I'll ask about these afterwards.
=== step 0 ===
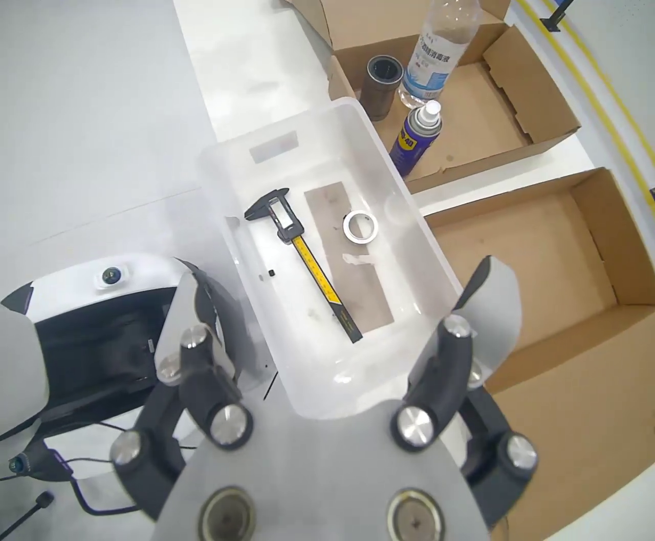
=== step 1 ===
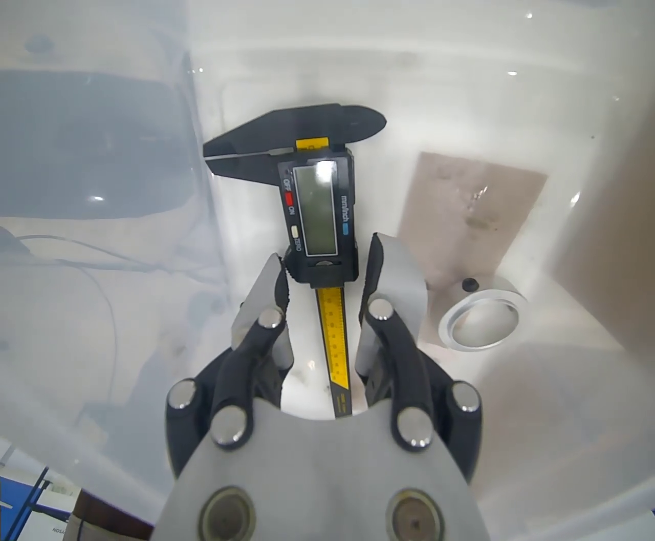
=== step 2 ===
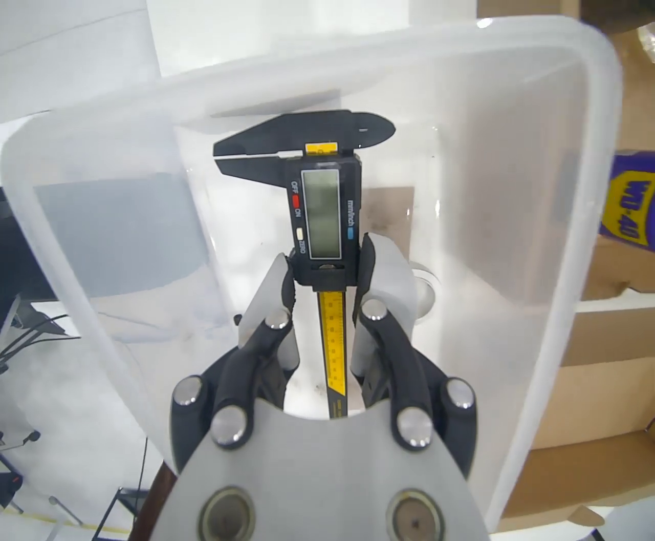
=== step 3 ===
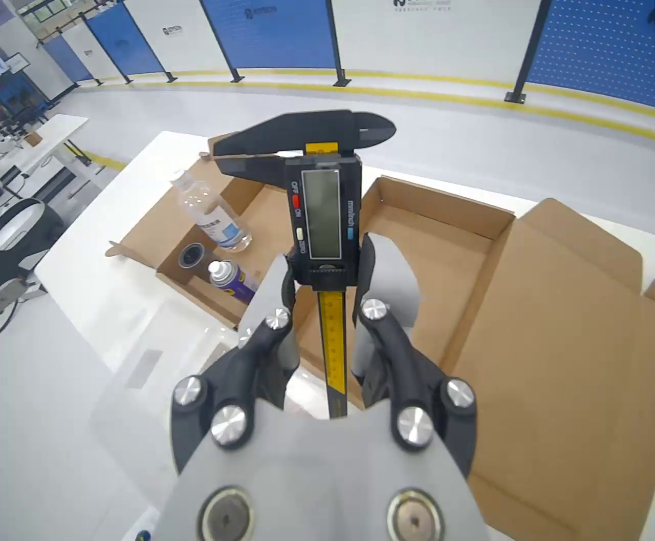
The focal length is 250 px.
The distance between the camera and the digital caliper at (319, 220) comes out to 11 cm.
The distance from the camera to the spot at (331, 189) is 10 cm.
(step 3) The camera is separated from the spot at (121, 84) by 409 cm.
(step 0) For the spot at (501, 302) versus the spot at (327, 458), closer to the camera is the spot at (327, 458).
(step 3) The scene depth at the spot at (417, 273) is 39 cm.
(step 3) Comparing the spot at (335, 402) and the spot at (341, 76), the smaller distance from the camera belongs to the spot at (335, 402).
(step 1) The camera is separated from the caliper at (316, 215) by 10 cm.
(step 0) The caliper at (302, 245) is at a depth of 33 cm.
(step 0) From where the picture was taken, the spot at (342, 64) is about 35 cm away.
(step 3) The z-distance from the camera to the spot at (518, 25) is 138 cm.
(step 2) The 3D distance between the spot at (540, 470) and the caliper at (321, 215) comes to 39 cm.
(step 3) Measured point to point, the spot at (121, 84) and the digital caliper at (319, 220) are 630 cm apart.
